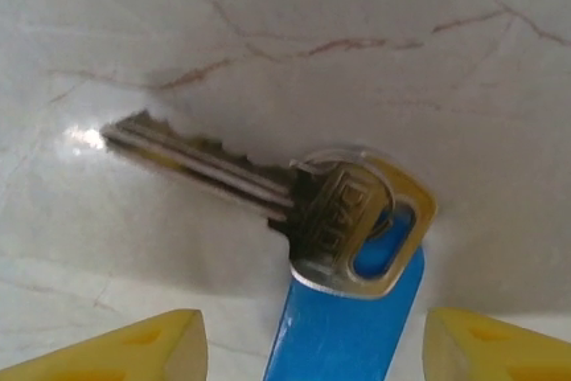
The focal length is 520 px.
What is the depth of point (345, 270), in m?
0.085
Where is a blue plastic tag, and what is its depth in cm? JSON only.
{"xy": [335, 343], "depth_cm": 9.1}
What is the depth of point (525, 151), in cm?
7.9
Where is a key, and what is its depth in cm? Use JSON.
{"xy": [332, 200], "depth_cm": 8.3}
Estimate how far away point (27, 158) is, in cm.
9.0
